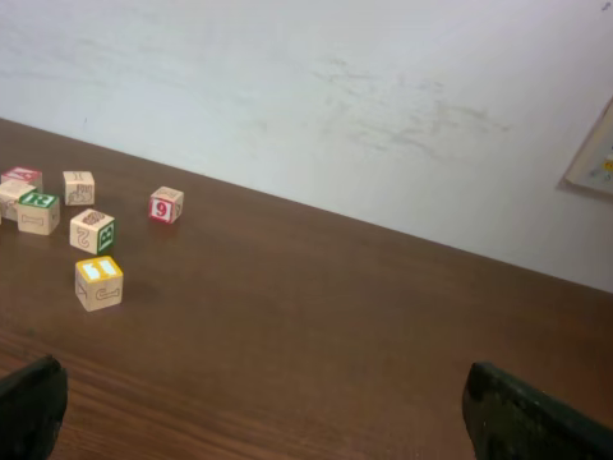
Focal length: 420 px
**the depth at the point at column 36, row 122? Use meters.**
0.605 m

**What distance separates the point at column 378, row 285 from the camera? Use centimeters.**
49.5 cm

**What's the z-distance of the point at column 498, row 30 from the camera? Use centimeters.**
52.1 cm

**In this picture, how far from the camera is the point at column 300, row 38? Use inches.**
21.1 in

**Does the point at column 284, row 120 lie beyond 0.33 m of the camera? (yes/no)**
yes

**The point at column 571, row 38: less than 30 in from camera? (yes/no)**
yes

